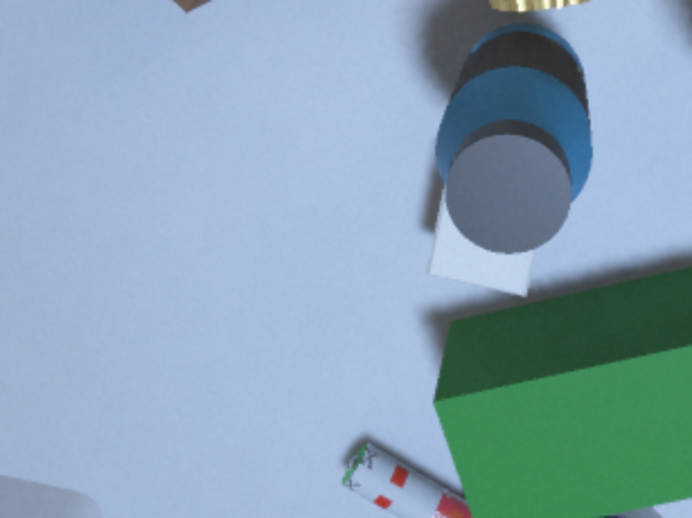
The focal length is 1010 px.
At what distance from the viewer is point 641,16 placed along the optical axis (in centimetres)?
31.7

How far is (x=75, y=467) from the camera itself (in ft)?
1.41

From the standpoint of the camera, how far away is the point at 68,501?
430 millimetres

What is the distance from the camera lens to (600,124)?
0.33 metres

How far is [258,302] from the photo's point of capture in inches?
15.21

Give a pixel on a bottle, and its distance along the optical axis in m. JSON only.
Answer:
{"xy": [515, 138], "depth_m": 0.230}

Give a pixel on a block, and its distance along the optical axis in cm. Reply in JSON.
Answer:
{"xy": [659, 390], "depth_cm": 30.6}

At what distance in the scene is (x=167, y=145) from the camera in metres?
0.37
